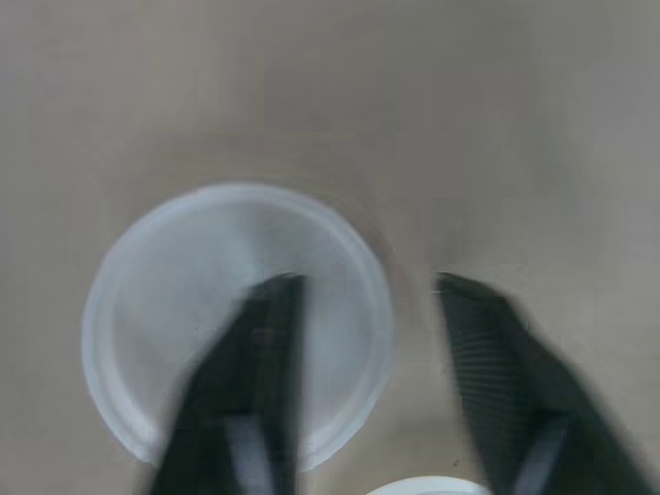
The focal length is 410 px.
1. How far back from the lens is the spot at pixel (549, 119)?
About 101 millimetres.
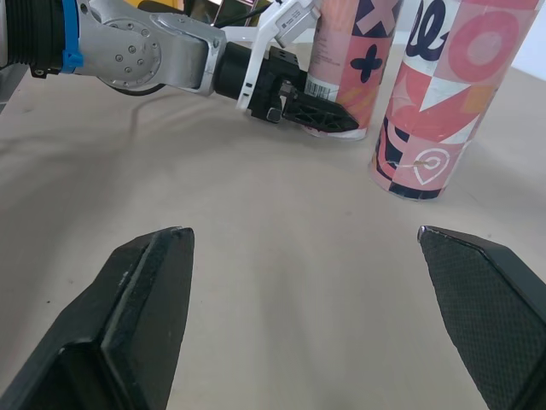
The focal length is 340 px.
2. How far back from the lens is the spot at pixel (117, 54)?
About 261 millimetres.
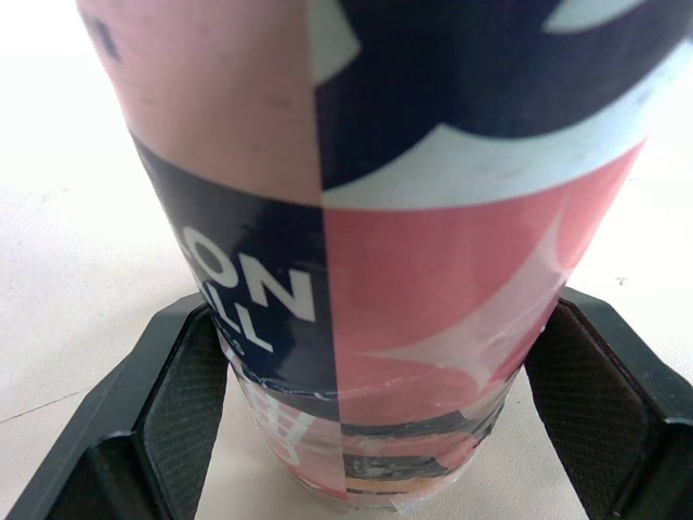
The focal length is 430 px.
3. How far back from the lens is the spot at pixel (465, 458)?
About 83 millimetres.
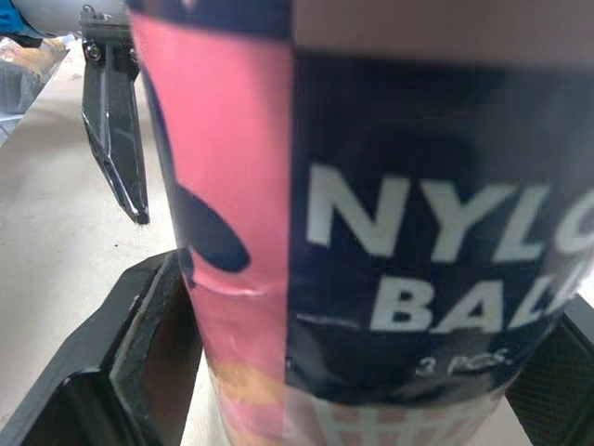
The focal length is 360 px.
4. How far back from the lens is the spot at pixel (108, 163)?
About 113 millimetres.
